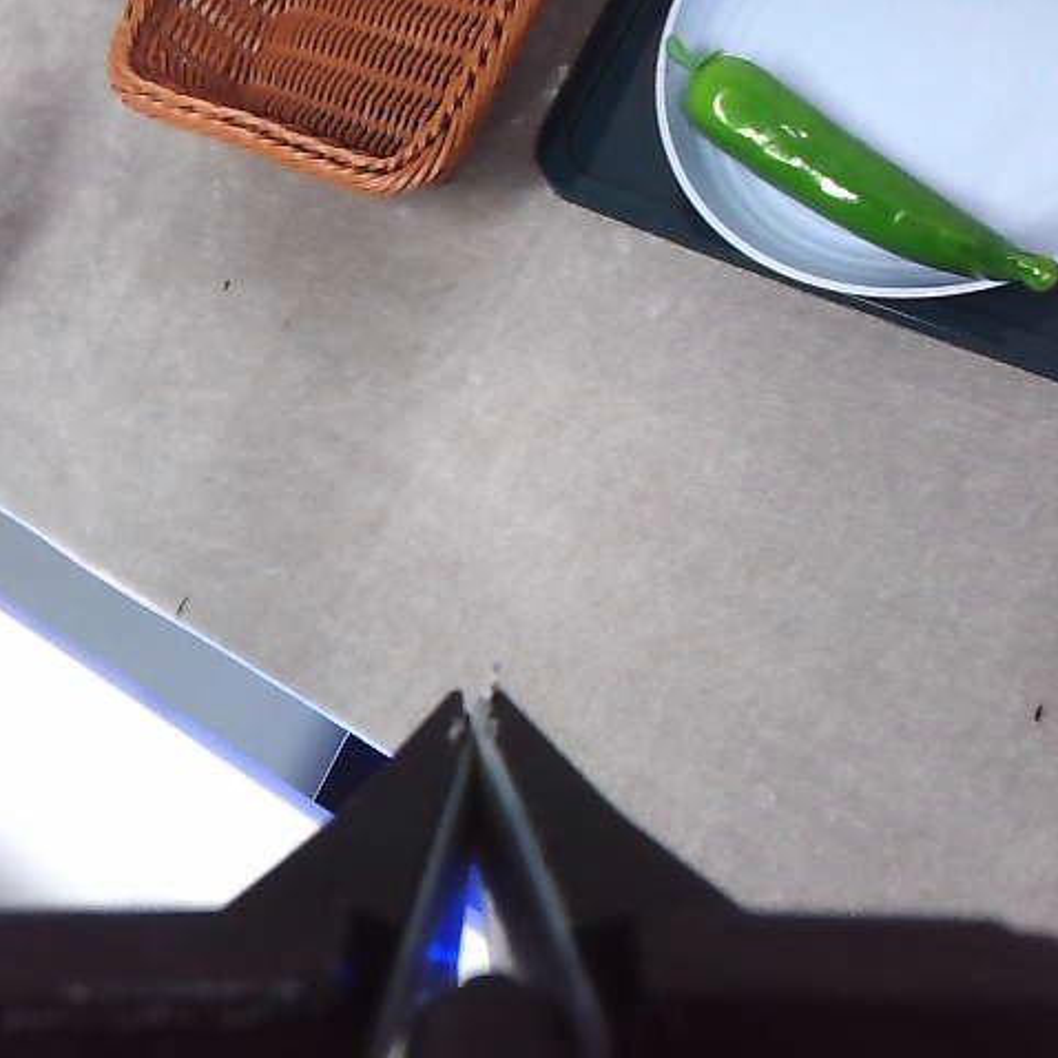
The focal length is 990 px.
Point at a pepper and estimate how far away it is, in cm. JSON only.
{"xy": [846, 173], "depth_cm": 36.4}
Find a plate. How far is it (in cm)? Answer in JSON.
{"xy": [1054, 107], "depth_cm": 36.2}
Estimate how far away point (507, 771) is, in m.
0.10
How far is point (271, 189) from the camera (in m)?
0.49
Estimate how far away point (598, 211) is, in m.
0.43
